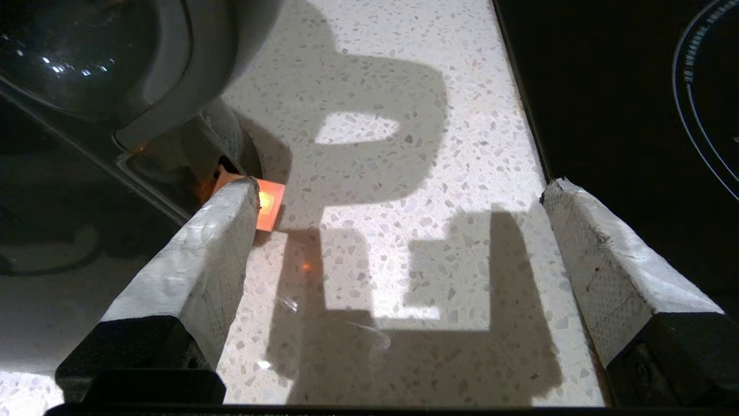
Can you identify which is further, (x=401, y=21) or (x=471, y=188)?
(x=401, y=21)

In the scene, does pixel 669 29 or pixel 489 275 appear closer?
pixel 489 275

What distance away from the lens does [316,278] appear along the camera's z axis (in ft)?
0.482

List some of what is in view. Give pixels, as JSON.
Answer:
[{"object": "glowing orange switch", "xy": [271, 204]}]

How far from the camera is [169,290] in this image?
0.248ft

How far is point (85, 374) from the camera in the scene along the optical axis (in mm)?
61

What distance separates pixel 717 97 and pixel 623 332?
152 mm

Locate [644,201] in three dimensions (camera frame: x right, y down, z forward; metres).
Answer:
(0.106, -0.004, 0.145)

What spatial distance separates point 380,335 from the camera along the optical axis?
0.446ft

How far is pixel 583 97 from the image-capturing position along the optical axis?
0.168 meters

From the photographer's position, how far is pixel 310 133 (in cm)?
17.6

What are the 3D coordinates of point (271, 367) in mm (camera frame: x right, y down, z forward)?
(-36, 55, 134)

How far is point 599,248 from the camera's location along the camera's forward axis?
0.086 m

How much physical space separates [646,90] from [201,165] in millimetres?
188

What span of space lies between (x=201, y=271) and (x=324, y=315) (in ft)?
0.223

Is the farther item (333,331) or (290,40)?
(290,40)

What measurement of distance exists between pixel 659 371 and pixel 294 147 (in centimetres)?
15.0

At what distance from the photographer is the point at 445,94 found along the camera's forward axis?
0.180 meters
